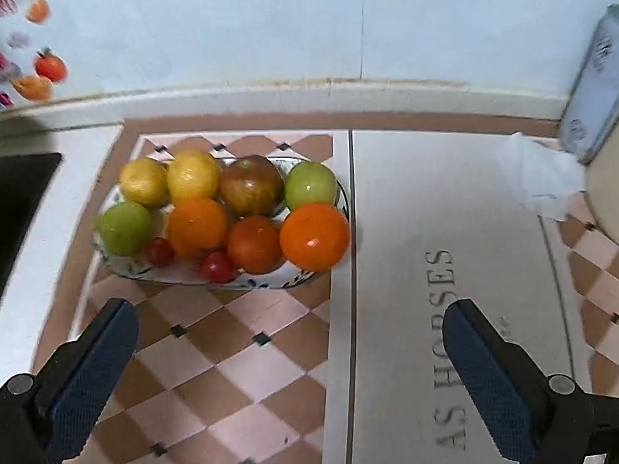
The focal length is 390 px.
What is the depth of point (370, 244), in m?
0.38
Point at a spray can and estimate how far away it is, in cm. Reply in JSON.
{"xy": [605, 82], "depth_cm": 32.9}
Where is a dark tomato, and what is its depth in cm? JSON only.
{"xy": [252, 185], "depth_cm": 36.7}
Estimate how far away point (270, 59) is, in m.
0.46
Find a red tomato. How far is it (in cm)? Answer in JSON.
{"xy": [255, 245], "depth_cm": 33.1}
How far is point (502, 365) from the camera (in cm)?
7.6
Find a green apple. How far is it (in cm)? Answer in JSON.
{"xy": [311, 185], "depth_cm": 36.1}
